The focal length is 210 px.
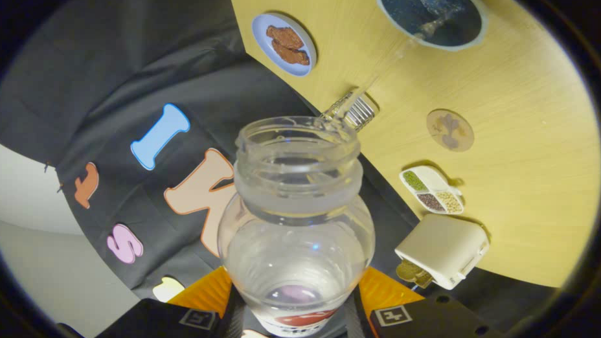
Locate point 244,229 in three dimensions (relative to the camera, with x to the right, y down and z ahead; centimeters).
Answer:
(-2.2, 2.7, 7.7)

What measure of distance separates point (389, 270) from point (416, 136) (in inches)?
25.75

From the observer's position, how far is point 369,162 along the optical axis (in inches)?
28.99

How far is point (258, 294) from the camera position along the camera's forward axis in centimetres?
7.3

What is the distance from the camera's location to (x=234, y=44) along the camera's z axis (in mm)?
681

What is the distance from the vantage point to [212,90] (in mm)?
708

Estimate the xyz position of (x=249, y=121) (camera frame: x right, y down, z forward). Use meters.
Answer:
(-0.181, -0.195, 0.721)

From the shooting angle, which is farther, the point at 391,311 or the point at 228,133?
the point at 228,133

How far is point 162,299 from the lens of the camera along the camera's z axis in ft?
2.109

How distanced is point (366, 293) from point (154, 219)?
2.862 feet

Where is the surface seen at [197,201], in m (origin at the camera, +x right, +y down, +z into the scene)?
(-0.373, 0.133, 0.695)

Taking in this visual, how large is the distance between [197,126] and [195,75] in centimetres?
25.3

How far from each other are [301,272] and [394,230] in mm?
776

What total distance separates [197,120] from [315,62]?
523mm

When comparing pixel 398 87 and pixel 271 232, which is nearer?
pixel 271 232

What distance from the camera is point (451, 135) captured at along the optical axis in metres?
0.280

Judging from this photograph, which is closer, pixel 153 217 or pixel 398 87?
pixel 398 87

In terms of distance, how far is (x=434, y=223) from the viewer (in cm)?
43.2

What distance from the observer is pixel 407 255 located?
1.355 feet

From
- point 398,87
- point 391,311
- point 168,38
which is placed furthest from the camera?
point 168,38

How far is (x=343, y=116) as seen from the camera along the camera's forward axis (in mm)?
419

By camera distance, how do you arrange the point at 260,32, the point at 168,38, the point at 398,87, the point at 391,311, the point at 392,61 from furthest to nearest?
the point at 168,38 → the point at 260,32 → the point at 398,87 → the point at 392,61 → the point at 391,311

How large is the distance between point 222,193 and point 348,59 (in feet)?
1.999
